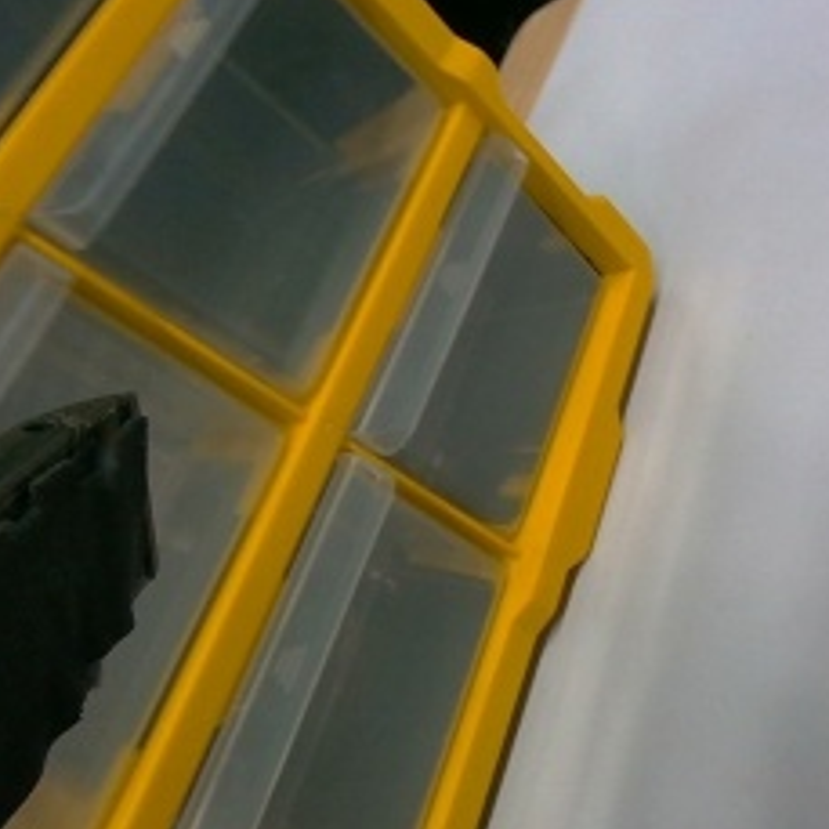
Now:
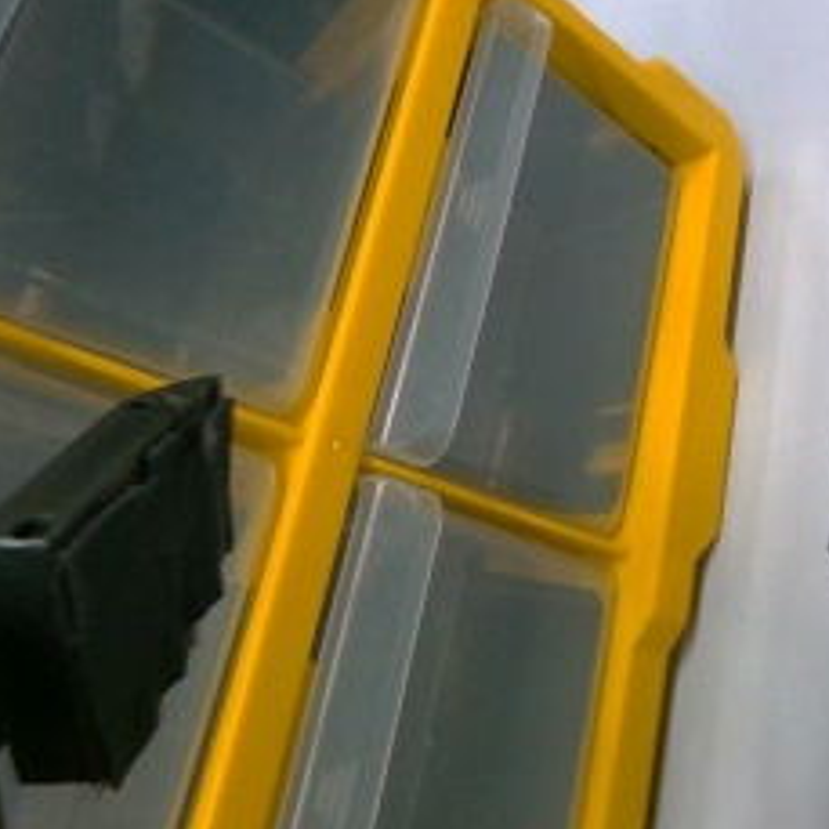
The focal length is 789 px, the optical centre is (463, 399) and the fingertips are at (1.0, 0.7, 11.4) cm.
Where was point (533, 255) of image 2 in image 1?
[488, 321]
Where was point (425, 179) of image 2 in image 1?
[420, 253]
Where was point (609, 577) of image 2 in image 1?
[503, 569]
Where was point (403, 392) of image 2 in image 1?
[380, 400]
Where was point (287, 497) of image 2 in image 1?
[288, 457]
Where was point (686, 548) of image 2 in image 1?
[563, 558]
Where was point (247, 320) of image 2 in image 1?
[282, 327]
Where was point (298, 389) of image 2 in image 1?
[308, 382]
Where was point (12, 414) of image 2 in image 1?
[123, 362]
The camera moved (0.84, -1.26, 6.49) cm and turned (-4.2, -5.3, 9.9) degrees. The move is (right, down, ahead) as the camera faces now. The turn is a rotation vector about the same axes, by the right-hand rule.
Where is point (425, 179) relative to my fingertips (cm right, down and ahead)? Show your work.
In image 1: (420, 253)
Lens distortion: small
Corrected for the turn = (420, 253) rotated by (4.2, 5.3, -9.9) degrees = (463, 196)
Shift in x = 463 − 425 = 38 px
Pixels from centre = 463 − 463 = 0 px
Depth = (focal length × move right − pixels from centre × move ahead) / shift = (789 × 0.84 − 0 × 6.49) / 38 = (662.76 − 0) / 38 = 662.76 / 38 = 17.4 cm
Right of the camera = (x − centre x) × depth / focal length = (425 − 463) × 17.4 / 789 = -0.8 cm
Down from the camera = (y − centre y) × depth / focal length = (179 − 399) × 17.4 / 789 = -4.9 cm
From the fingertips = (right, down, depth) − fingertips = (-0.8, -4.9, 17.4) − (1.0, 0.7, 11.4) = (-1.8, -5.6, 6.0) cm
Between the fingers? no
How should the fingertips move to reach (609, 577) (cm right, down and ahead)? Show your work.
In image 1: (503, 569)
Lens distortion: small
Corrected for the turn = (503, 569) rotated by (4.2, 5.3, -9.9) degrees = (599, 495)
Shift in y = 495 − 577 = -82 px
Pixels from centre = 495 − 399 = 96 px
Depth = (focal length × move down − pixels from centre × move ahead) / shift = (789 × (-1.26) − 96 × 6.49) / (-82) = (-994.14 − 623.04) / (-82) = -1617.18 / (-82) = 19.7 cm
Right of the camera = (x − centre x) × depth / focal length = (609 − 463) × 19.7 / 789 = 3.6 cm
Down from the camera = (y − centre y) × depth / focal length = (577 − 399) × 19.7 / 789 = 4.4 cm
From the fingertips = (right, down, depth) − fingertips = (3.6, 4.4, 19.7) − (1.0, 0.7, 11.4) = (2.6, 3.7, 8.3) cm
Between the fingers? no
